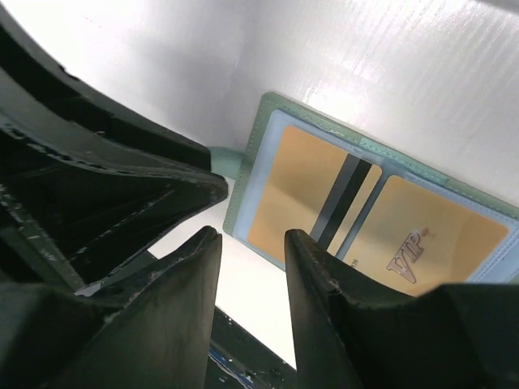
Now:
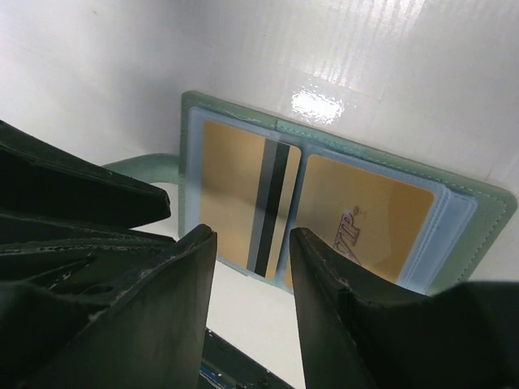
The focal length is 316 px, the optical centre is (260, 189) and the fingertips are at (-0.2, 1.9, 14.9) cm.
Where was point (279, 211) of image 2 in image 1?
[343, 221]
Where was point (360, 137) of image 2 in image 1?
[443, 166]
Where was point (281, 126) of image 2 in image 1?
[364, 143]
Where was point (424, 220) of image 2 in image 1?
[492, 251]
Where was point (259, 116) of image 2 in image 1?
[343, 130]
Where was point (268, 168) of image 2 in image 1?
[343, 180]
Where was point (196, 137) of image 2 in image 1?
[272, 139]
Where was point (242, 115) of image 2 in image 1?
[326, 126]
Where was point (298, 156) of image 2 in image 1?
[377, 175]
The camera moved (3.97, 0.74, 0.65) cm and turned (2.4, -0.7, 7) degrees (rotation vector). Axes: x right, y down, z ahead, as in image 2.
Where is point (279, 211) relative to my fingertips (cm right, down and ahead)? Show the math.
Match in image 1: (343, 221)
Lens distortion: small
Without the rotation = (343, 221) rotated by (-2.4, 0.7, -7) degrees = (352, 224)
Parallax in x = 352 − 279 = 73 px
Pixels from centre = 352 − 260 = 92 px
Depth = (focal length × move right − pixels from centre × move ahead) ÷ parallax = (316 × 3.97 − 92 × 0.65) ÷ 73 = (1254.52 − 59.8) ÷ 73 = 1194.72 ÷ 73 = 16.4 cm
Right of the camera = (x − centre x) × depth ÷ focal length = (279 − 260) × 16.4 ÷ 316 = 1.0 cm
Down from the camera = (y − centre y) × depth ÷ focal length = (211 − 189) × 16.4 ÷ 316 = 1.1 cm
From the fingertips = (right, down, depth) − fingertips = (1.0, 1.1, 16.4) − (-0.2, 1.9, 14.9) = (1.2, -0.8, 1.5) cm
Between the fingers? maybe
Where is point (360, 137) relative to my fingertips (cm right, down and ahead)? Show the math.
Match in image 1: (443, 166)
Lens distortion: small
Without the rotation = (443, 166) rotated by (-2.4, 0.7, -7) degrees = (444, 157)
Parallax in x = 444 − 360 = 84 px
Pixels from centre = 444 − 260 = 184 px
Depth = (focal length × move right − pixels from centre × move ahead) ÷ parallax = (316 × 3.97 − 184 × 0.65) ÷ 84 = (1254.52 − 119.6) ÷ 84 = 1134.92 ÷ 84 = 13.5 cm
Right of the camera = (x − centre x) × depth ÷ focal length = (360 − 260) × 13.5 ÷ 316 = 4.3 cm
Down from the camera = (y − centre y) × depth ÷ focal length = (137 − 189) × 13.5 ÷ 316 = -2.2 cm
From the fingertips = (right, down, depth) − fingertips = (4.3, -2.2, 13.5) − (-0.2, 1.9, 14.9) = (4.5, -4.1, -1.4) cm
Between the fingers? no
